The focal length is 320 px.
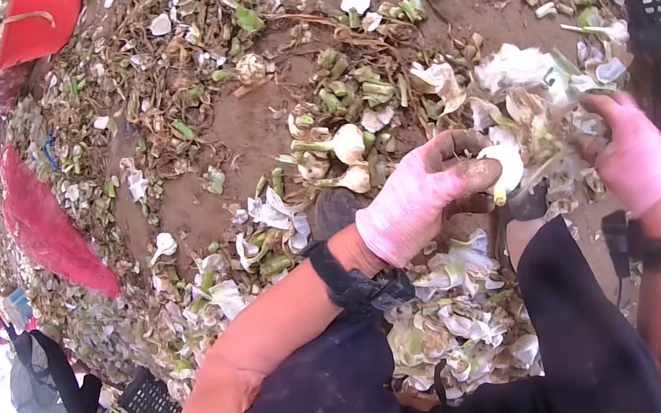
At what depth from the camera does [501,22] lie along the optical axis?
32.5 cm

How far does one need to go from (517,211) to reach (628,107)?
20.2 cm

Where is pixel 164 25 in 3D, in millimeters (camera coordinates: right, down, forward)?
(-291, -290, 409)

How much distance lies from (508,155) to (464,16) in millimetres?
248

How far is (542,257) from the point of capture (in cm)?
28.1

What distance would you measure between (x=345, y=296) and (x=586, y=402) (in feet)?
0.720

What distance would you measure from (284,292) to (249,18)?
380 millimetres

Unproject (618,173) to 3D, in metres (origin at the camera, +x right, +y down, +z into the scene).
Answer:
(0.249, -0.028, 0.189)

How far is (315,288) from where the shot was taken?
0.255 meters

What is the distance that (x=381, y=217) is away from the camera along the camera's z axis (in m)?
0.239

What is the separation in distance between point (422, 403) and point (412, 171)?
1.128 ft

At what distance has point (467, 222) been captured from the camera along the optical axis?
44.9cm

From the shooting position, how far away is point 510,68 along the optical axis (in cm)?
23.7

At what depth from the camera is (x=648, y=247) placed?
0.174 metres

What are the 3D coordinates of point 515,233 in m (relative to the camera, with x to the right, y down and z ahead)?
(0.247, 0.038, 0.372)

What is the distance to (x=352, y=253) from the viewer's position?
0.827ft

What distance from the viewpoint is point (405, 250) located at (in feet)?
0.819

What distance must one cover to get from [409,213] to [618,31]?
1.369 ft
